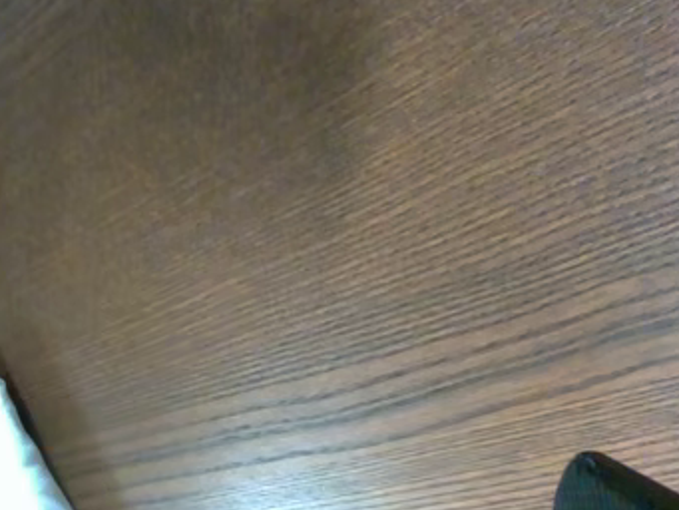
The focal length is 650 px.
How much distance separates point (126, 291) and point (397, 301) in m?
0.10

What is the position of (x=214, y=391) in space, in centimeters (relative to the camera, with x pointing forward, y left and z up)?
(23.6, 4.7, -5.1)

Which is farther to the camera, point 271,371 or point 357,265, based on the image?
point 271,371

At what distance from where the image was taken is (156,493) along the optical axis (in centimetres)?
26.4

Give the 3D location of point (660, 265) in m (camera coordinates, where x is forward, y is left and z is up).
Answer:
(0.174, -0.080, -0.003)

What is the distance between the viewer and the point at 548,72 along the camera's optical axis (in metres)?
0.17

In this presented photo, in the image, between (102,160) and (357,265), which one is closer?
(357,265)

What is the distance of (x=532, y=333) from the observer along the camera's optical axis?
0.625 feet

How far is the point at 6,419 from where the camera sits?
0.892ft

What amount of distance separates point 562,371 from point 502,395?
0.061ft

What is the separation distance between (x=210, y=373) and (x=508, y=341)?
0.347 feet

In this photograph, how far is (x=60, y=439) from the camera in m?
0.28

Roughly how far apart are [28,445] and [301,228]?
0.17 meters

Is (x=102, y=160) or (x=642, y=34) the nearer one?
(x=642, y=34)

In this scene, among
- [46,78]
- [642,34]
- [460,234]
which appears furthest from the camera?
[46,78]

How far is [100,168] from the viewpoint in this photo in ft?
0.73

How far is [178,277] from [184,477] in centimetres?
8.6

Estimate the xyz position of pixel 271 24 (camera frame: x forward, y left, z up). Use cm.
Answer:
(18.8, 2.0, 6.8)

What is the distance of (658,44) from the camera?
0.524 ft

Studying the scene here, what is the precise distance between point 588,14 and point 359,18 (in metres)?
0.06

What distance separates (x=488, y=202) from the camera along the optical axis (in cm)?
18.3

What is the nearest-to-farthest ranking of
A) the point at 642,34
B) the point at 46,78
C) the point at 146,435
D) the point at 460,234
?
the point at 642,34, the point at 460,234, the point at 46,78, the point at 146,435

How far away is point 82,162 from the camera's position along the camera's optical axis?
22.6 centimetres
